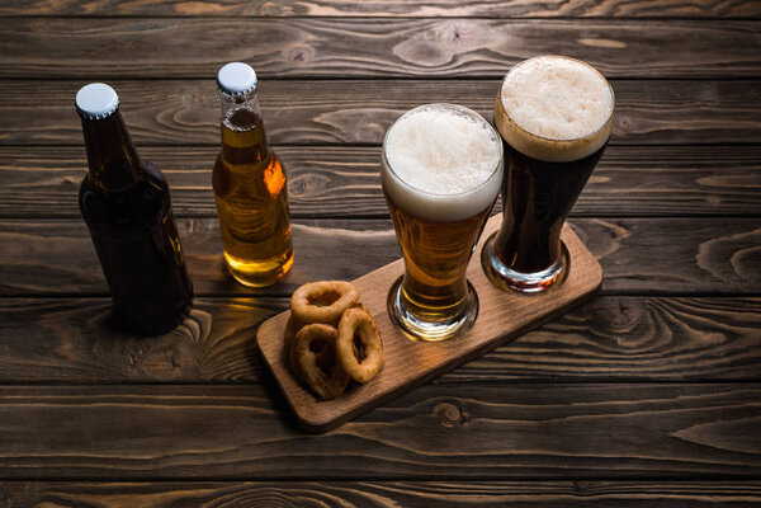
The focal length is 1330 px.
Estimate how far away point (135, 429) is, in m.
0.951
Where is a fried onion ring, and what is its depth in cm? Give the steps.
Location: (365, 349)
Endpoints: (354, 309), (364, 381)
Span in the image = sqrt((364 - 354)^2 + (381 - 309)^2) = 73 px
Physical span: about 5.2 cm
Depth = focal length * physical span / span in the image = 1330 * 5.2 / 73 = 94.7 cm
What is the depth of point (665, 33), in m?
1.195
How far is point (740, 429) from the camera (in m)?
0.954
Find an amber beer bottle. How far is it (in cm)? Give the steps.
Location: (130, 220)
Endpoints: (91, 85), (162, 332)
Span in the image = sqrt((162 - 91)^2 + (332 - 85)^2) = 257 px
Physical span: about 17.3 cm
Depth = focal length * physical span / span in the image = 1330 * 17.3 / 257 = 89.5 cm
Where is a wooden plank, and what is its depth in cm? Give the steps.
Location: (429, 354)
Endpoints: (282, 390), (601, 268)
Span in the image = sqrt((601 - 282)^2 + (390 - 268)^2) = 342 px
Physical span: about 25.2 cm
Depth = focal length * physical span / span in the image = 1330 * 25.2 / 342 = 98.0 cm
